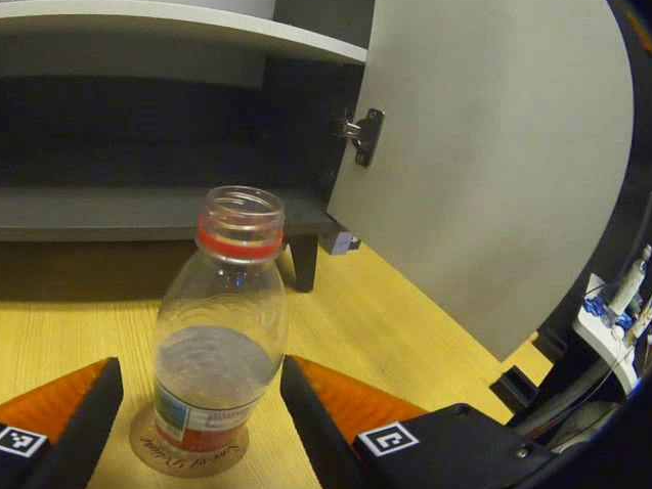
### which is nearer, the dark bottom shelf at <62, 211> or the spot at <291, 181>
dark bottom shelf at <62, 211>

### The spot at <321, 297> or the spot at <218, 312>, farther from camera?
spot at <321, 297>

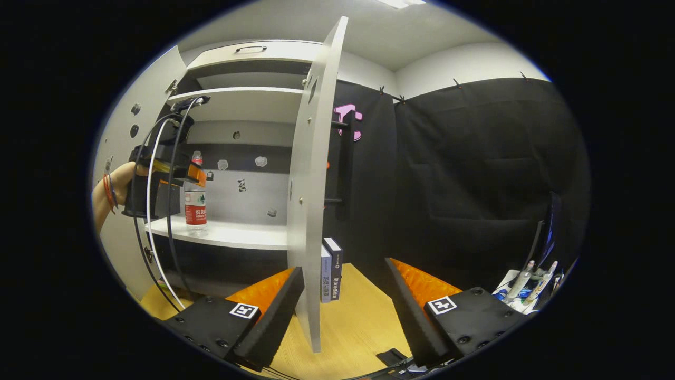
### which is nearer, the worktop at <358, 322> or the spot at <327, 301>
worktop at <358, 322>

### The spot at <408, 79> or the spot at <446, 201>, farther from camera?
spot at <408, 79>

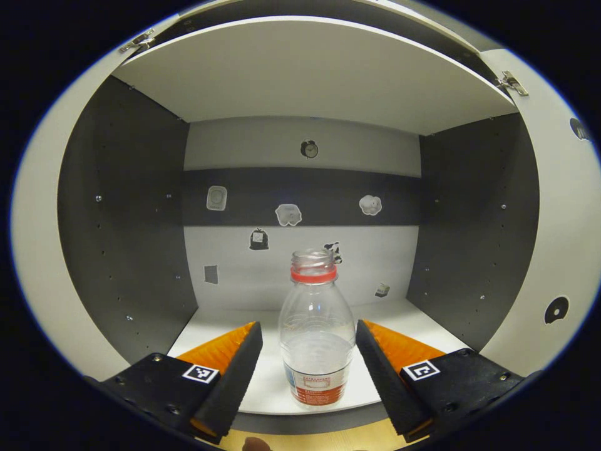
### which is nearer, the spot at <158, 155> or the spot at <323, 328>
spot at <323, 328>

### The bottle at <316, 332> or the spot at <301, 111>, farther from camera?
spot at <301, 111>

